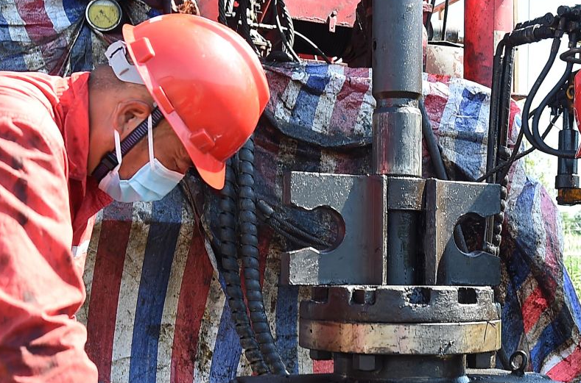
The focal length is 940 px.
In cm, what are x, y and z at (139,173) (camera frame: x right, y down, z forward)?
(-37, -4, 235)

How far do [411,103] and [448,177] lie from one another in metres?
1.49

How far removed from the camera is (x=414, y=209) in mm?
2609

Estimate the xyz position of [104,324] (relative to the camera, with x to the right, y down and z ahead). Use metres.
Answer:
(-0.80, 0.58, 4.10)

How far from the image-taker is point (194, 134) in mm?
2323

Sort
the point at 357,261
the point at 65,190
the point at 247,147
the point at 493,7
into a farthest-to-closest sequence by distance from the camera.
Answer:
the point at 493,7 > the point at 247,147 > the point at 357,261 > the point at 65,190

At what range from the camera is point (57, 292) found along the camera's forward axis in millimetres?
1949

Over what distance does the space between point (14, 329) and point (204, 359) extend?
7.90ft

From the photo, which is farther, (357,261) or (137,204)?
(137,204)

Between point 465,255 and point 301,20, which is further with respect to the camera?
point 301,20

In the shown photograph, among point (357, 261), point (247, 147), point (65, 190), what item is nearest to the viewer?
point (65, 190)

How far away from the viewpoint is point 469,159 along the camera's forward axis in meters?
4.13

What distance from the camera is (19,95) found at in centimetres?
220

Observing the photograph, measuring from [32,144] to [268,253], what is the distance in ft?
7.00

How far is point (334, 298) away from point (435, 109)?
183 centimetres

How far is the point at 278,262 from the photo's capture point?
14.0 ft

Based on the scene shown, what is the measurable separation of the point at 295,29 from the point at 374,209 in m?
3.70

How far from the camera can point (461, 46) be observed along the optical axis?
532cm

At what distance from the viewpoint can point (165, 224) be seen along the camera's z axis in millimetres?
3994

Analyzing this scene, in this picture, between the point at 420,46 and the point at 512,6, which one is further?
the point at 512,6

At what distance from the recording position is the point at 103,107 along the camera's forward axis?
7.68 ft

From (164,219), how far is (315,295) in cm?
147

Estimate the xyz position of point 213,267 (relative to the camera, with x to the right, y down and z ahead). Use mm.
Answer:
(-339, 340, 4179)
